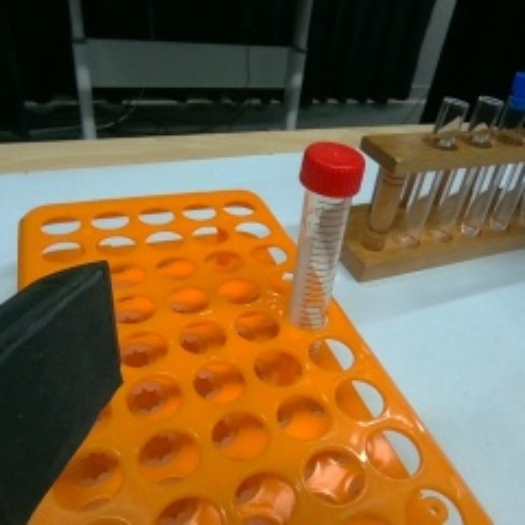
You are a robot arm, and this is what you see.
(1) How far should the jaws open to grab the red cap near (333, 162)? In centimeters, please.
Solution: I'd put it at 2.1 centimetres.
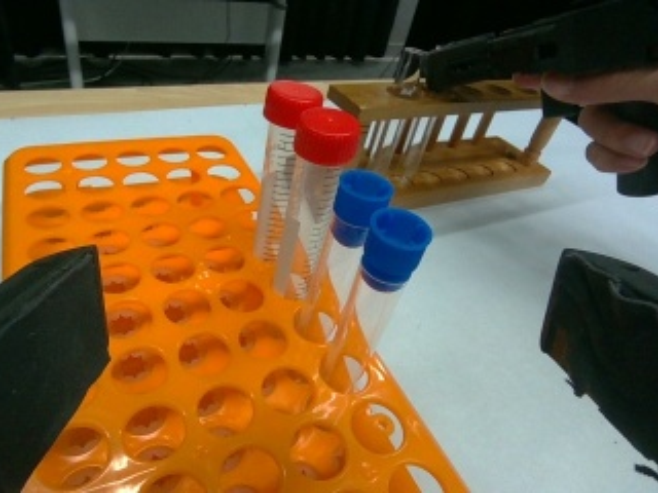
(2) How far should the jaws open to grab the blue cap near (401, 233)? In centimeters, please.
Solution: I'd put it at 1.4 centimetres.
